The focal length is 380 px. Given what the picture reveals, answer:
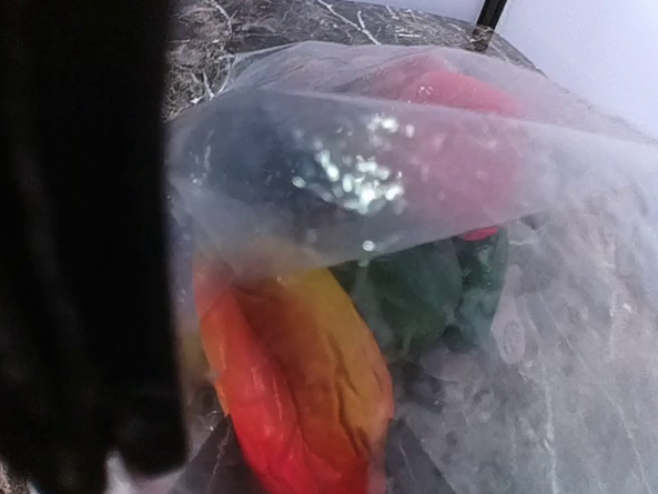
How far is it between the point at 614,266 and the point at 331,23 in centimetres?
42.4

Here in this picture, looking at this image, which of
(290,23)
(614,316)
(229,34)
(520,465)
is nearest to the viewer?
(520,465)

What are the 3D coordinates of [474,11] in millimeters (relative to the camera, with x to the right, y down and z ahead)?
(292, -460, 614)

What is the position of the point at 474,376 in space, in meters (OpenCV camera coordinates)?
(0.078, 0.069, 0.186)

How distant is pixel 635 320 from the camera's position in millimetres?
234

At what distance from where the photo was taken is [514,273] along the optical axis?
0.236m

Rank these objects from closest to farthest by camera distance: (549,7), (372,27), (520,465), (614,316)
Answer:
(520,465), (614,316), (372,27), (549,7)

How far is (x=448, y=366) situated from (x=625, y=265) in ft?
0.734

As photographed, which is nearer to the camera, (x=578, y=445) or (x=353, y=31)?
(x=578, y=445)

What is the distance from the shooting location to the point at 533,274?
0.239m

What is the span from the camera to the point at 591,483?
0.155 metres

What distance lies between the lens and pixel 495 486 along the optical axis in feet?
0.497

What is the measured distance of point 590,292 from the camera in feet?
0.792

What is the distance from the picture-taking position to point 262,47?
359mm

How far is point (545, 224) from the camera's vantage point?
0.274 meters

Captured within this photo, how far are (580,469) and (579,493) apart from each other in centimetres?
1.5

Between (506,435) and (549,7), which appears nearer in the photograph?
(506,435)

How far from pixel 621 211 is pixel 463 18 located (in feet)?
1.682

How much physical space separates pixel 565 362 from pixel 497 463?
0.085 m

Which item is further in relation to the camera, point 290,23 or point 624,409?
point 290,23

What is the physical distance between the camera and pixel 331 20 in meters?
0.442

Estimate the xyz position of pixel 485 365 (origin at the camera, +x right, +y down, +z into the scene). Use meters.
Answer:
(0.087, 0.065, 0.192)

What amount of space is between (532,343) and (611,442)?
0.296 ft
